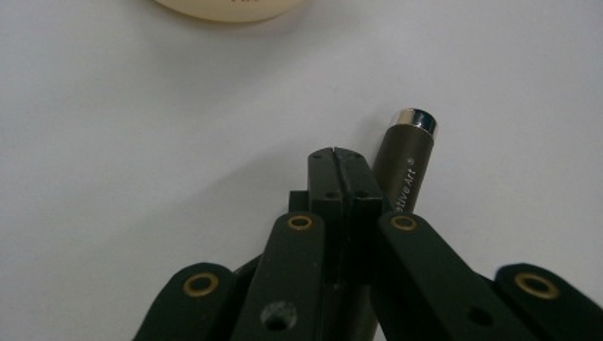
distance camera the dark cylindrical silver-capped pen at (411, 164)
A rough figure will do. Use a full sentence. The dark cylindrical silver-capped pen at (411, 164) is at a depth of 0.10 meters.
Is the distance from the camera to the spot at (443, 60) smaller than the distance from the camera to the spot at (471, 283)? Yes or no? no
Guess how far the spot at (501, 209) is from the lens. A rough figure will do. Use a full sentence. Along the camera's viewing axis, the spot at (501, 209) is 0.14 meters out.
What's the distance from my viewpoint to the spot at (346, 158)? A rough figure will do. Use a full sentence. The z-distance from the camera to the spot at (346, 158) is 0.09 meters.
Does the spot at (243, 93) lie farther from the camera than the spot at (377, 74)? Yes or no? no
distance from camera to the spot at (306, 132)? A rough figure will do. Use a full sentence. From the lens, the spot at (306, 132) is about 0.13 meters away.
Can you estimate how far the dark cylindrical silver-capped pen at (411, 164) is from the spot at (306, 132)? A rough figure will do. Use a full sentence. Between the spot at (306, 132) and the dark cylindrical silver-capped pen at (411, 164), the distance is 0.05 meters.
